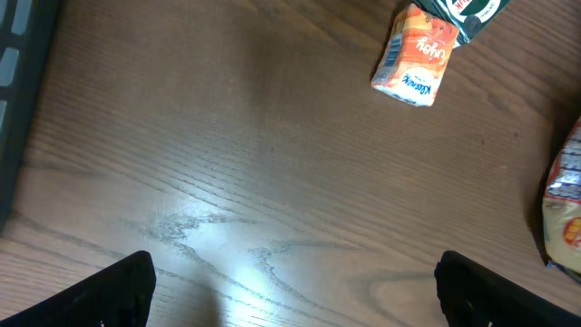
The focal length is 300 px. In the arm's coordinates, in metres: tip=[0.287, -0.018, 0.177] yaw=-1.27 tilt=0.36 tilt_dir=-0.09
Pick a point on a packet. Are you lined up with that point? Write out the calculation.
Packet: at (561, 198)
Going straight down, the gripper lands at: (262, 176)
Offset right in the picture ~ 0.317 m
Offset up in the picture ~ -0.026 m
Picture right, in the arm's axes = (cos(yaw), sin(yaw)) = (cos(-1.27), sin(-1.27)) = (0.296, -0.955)
Picture up, in the arm's axes = (-sin(yaw), cos(yaw)) = (0.955, 0.296)
Move = offset right * picture right + offset up * picture up = 0.317 * (0.296, -0.955) + (-0.026) * (0.955, 0.296) = (0.069, -0.310) m
Target = tip + move = (0.287, -0.018) + (0.069, -0.310) = (0.356, -0.328) m
Length of the move = sqrt(0.069**2 + (-0.310)**2) = 0.318 m
Lined up (within 0.02 m)? 0.318 >= 0.02, so no
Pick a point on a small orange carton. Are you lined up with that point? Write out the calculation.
Small orange carton: at (422, 39)
Going straight down, the gripper lands at: (262, 176)
Offset right in the picture ~ 0.134 m
Offset up in the picture ~ 0.121 m
Picture right, in the arm's axes = (cos(yaw), sin(yaw)) = (cos(-1.27), sin(-1.27)) = (0.296, -0.955)
Picture up, in the arm's axes = (-sin(yaw), cos(yaw)) = (0.955, 0.296)
Move = offset right * picture right + offset up * picture up = 0.134 * (0.296, -0.955) + 0.121 * (0.955, 0.296) = (0.155, -0.092) m
Target = tip + move = (0.287, -0.018) + (0.155, -0.092) = (0.442, -0.110) m
Length of the move = sqrt(0.155**2 + (-0.092)**2) = 0.180 m
Lined up (within 0.02 m)? 0.180 >= 0.02, so no
